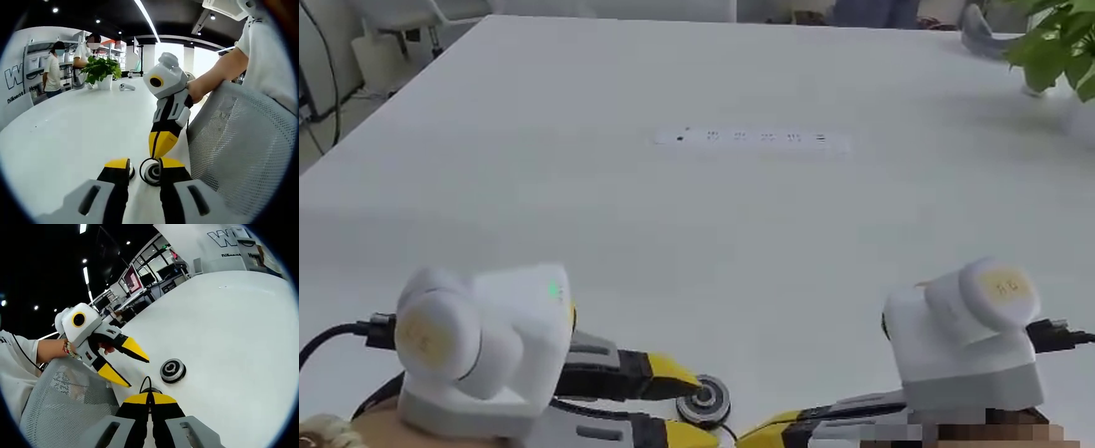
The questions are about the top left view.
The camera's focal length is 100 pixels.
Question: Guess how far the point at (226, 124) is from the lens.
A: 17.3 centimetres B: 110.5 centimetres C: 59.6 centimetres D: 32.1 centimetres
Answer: A

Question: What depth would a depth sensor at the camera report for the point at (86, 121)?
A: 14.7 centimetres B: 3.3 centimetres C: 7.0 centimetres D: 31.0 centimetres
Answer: D

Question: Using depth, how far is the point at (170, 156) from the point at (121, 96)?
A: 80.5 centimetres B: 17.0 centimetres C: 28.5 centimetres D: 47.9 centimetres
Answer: D

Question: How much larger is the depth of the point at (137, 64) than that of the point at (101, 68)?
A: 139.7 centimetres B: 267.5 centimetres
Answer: A

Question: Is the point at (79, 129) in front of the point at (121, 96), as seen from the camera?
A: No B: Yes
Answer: B

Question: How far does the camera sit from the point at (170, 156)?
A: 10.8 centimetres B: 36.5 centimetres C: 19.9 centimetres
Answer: C

